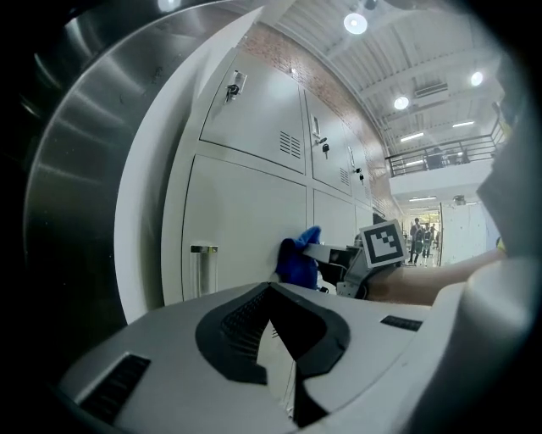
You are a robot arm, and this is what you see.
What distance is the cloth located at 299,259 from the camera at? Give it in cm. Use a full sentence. Measured from the camera, the cloth located at 299,259 is 25.5cm away.
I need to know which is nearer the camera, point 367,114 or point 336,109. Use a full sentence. Between point 367,114 and point 336,109, the one closer to the camera is point 336,109.
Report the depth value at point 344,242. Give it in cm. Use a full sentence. From where the picture was taken, point 344,242 is about 41.3cm away.
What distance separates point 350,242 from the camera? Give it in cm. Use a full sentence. Measured from the camera, point 350,242 is 43.9cm away.
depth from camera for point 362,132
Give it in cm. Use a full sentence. Measured from the camera, point 362,132 is 206.8cm away.
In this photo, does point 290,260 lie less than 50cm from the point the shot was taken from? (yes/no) Yes
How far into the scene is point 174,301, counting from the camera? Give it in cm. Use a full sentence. Point 174,301 is at a depth of 14.9cm.
